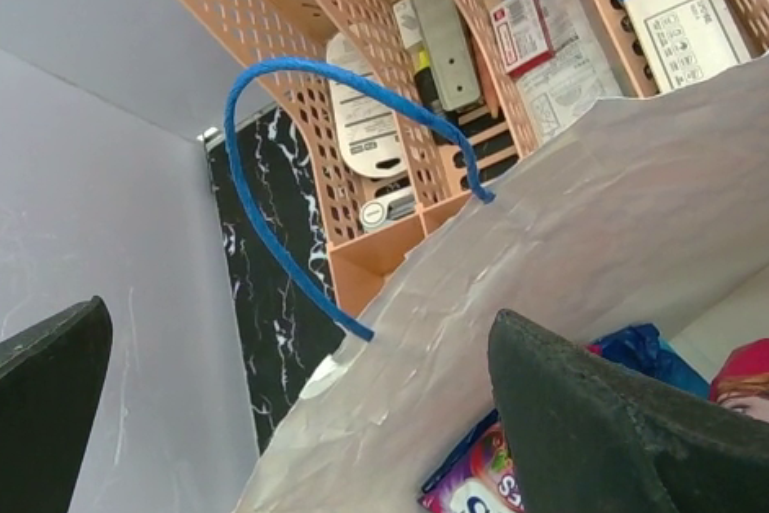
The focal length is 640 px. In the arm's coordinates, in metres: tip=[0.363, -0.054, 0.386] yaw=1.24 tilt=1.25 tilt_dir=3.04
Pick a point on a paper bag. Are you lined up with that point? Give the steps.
Paper bag: at (680, 209)
Spot straight below the gripper: (601, 403)
Offset right in the picture ≈ 0.073 m
Offset up in the picture ≈ 0.081 m
Picture right, in the arm's axes = (cos(yaw), sin(yaw)) = (cos(1.24), sin(1.24)) = (0.325, 0.946)
Picture up, in the arm's axes = (-sin(yaw), cos(yaw)) = (-0.946, 0.325)
Move = offset right × picture right + offset up × picture up = 0.073 × (0.325, 0.946) + 0.081 × (-0.946, 0.325) = (-0.053, 0.095) m
Target = tip + move = (0.363, -0.054) + (-0.053, 0.095) = (0.310, 0.041) m
Distance to move = √((-0.053)² + 0.095²) = 0.109 m
Lined up (within 0.02 m)? 0.109 ≥ 0.02, so no
